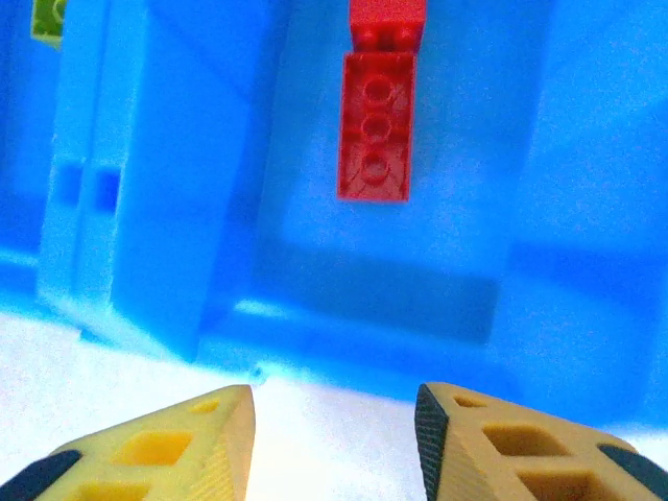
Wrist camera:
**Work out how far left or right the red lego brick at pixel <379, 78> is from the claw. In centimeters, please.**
From here, 2.0 centimeters to the right.

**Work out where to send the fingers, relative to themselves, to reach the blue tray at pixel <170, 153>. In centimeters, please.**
5.0 centimeters to the left, 4.4 centimeters up and 5.6 centimeters forward.

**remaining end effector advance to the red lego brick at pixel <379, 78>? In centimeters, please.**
Something like 12.8 centimeters.

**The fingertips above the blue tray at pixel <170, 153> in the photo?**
No.

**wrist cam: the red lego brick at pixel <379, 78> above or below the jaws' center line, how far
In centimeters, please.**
Move 6.1 centimeters up.

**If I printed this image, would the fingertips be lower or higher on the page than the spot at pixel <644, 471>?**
The fingertips are higher in the image.

